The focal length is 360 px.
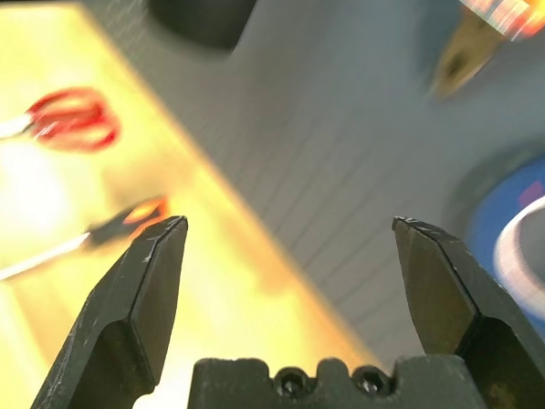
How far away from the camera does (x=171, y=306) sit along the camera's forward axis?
10.6cm

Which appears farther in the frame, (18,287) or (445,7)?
(18,287)

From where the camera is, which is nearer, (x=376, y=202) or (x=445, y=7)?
(x=445, y=7)

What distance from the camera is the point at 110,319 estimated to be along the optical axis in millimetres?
74

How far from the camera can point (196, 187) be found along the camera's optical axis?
0.419 metres

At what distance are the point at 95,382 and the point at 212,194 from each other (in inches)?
14.10

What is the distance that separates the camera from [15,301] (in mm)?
282

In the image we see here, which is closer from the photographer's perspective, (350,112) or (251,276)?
(350,112)

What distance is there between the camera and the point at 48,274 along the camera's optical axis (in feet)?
0.996

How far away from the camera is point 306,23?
0.870 ft

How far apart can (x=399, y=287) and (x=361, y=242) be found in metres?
0.045

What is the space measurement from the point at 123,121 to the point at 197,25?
27.7cm

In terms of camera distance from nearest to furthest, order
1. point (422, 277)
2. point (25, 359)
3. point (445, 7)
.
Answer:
point (422, 277), point (445, 7), point (25, 359)

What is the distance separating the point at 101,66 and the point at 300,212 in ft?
1.183

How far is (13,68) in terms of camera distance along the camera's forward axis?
43.5cm

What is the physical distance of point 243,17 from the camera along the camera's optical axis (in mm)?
220

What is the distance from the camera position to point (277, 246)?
38.5cm

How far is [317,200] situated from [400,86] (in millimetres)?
121

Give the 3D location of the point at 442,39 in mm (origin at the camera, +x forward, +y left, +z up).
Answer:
(206, -96, 93)

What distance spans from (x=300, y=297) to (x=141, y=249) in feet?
0.974

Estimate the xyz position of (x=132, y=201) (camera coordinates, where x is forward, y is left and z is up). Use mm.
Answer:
(380, 149, 3)

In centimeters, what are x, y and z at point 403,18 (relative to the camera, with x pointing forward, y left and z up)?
(21.7, -7.8, 11.0)

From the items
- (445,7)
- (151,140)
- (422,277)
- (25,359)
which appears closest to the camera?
(422,277)
